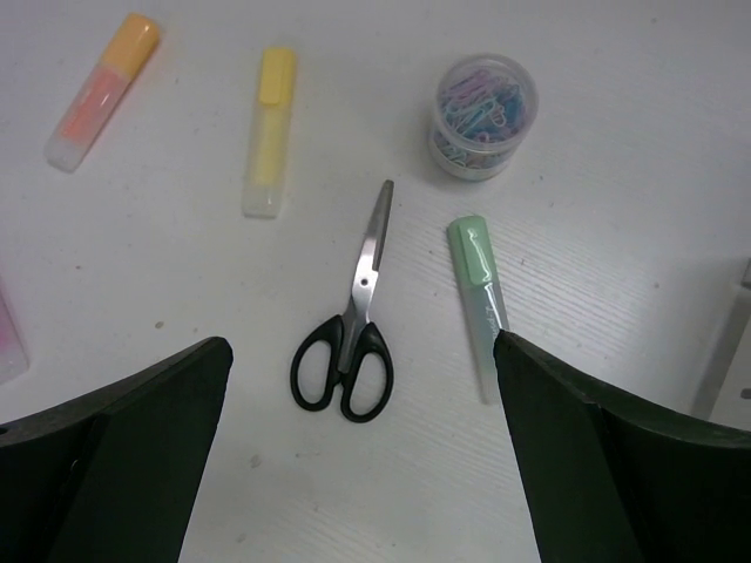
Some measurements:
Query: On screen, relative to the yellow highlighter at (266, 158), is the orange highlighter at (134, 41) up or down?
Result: Up
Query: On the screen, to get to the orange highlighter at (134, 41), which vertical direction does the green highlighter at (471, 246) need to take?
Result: Up
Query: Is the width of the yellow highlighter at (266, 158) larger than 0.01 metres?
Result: Yes
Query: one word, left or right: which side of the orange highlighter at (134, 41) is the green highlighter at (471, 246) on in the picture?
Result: Right
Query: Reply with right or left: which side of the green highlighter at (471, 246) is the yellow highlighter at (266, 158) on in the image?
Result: Left
